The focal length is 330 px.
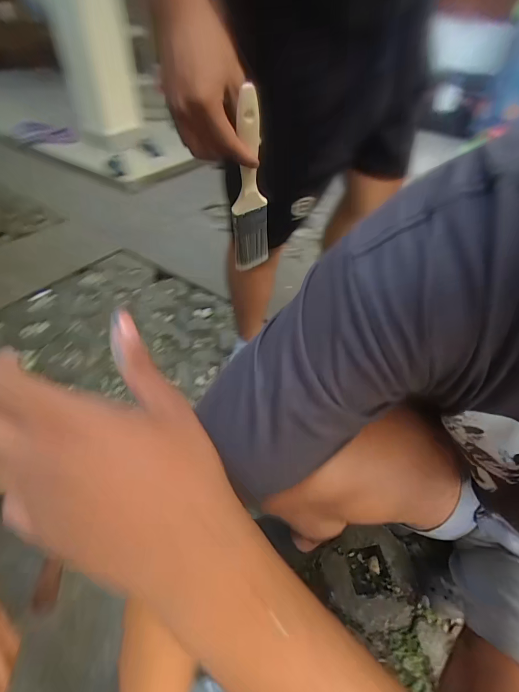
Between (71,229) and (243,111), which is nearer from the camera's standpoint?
(243,111)

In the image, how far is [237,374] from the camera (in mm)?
275

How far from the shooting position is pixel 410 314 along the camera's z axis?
7.16 inches

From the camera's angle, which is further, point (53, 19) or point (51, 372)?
point (53, 19)

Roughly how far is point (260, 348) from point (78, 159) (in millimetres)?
2286

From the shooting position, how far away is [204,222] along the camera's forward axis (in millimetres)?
1657

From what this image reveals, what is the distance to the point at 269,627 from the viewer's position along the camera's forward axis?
0.138m

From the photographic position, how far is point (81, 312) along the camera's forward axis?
1188mm

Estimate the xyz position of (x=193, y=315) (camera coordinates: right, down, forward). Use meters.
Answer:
(-0.236, -0.109, 1.199)

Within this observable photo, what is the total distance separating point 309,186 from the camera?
1.919 ft

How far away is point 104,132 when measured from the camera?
2.045 m

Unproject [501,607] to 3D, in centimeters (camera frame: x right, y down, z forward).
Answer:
(26.6, 28.8, 36.7)

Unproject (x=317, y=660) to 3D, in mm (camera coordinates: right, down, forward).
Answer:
(24, 129, 137)

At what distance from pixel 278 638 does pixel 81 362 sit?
3.414ft

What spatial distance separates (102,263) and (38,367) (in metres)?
0.507

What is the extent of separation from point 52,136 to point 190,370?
210.3cm

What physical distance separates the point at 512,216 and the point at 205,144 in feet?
1.018

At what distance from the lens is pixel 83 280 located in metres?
1.254

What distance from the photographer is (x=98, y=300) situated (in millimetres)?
1197

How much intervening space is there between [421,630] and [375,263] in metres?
0.767

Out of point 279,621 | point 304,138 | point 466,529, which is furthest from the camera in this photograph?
point 304,138

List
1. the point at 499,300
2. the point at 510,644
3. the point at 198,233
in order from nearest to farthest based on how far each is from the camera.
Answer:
the point at 499,300, the point at 510,644, the point at 198,233
